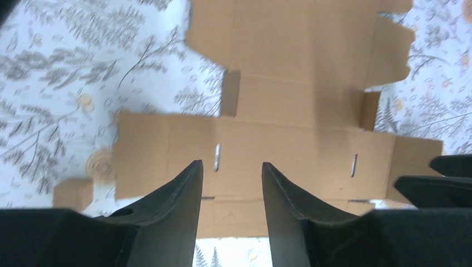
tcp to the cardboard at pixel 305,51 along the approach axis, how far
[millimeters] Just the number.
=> 170
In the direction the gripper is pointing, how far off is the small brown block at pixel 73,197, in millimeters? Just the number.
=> 17
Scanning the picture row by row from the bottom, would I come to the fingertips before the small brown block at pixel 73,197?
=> no
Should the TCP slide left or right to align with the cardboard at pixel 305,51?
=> right
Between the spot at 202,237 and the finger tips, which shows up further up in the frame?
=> the finger tips
